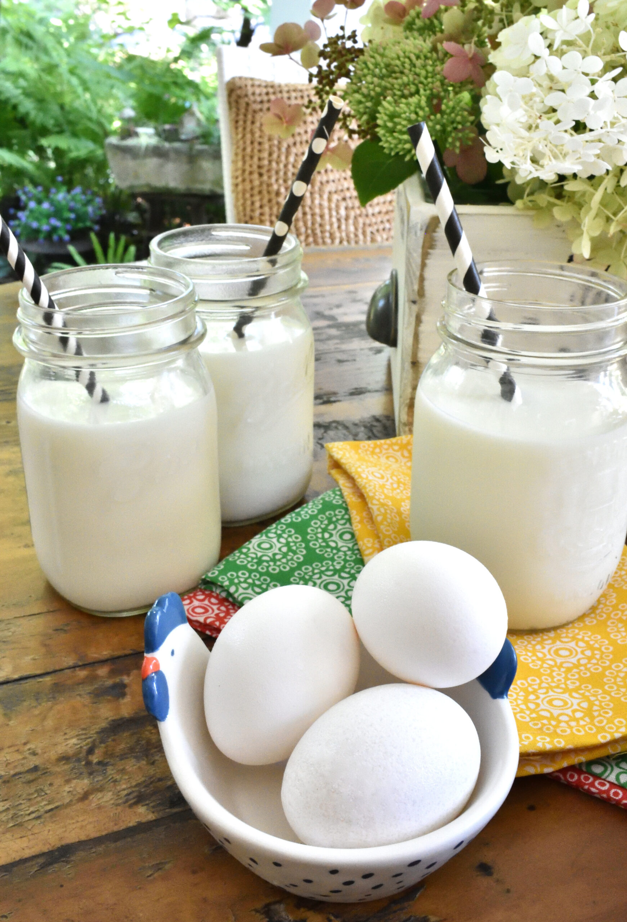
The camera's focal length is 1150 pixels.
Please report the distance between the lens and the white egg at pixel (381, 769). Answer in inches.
12.5 in from the camera.
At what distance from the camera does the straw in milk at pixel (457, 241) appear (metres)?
Approximately 0.406 m.
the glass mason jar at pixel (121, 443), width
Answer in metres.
That'd be about 0.071 m.
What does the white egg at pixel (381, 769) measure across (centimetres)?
The white egg at pixel (381, 769): about 4.2 cm.
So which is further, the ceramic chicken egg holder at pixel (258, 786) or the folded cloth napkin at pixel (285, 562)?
The more distant is the folded cloth napkin.
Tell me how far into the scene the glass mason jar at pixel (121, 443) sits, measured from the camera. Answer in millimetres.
Maybe 407 mm.
